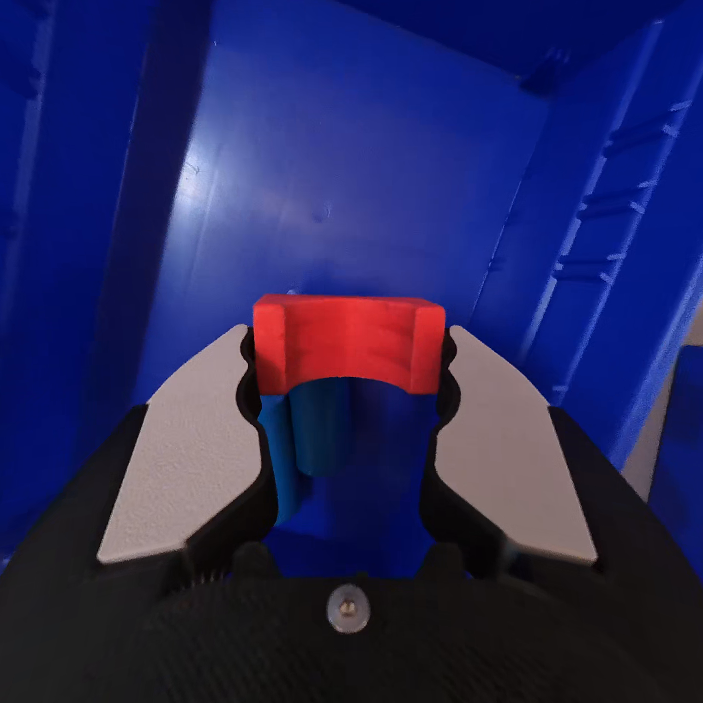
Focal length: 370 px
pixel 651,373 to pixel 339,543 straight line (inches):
7
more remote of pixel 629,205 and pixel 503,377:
pixel 629,205
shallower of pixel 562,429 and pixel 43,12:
pixel 562,429
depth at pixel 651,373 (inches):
4
